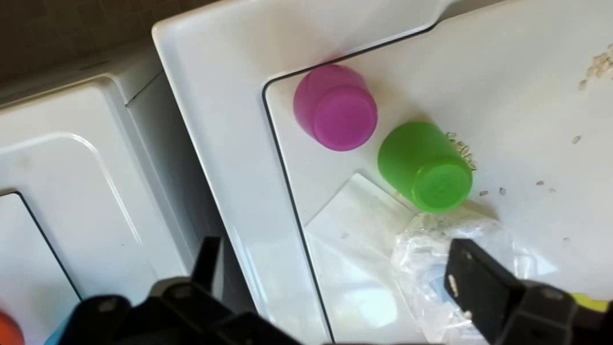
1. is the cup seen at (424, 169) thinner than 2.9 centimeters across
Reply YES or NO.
NO
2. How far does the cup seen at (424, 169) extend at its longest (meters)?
Roughly 0.102 meters
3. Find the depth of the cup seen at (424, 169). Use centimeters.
Roughly 37.5 centimeters
